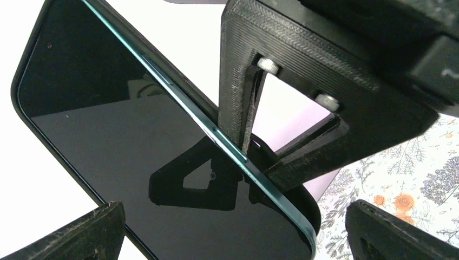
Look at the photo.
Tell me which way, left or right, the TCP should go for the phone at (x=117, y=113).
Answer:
Left.
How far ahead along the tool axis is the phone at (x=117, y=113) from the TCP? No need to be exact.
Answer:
That'd be 2cm.
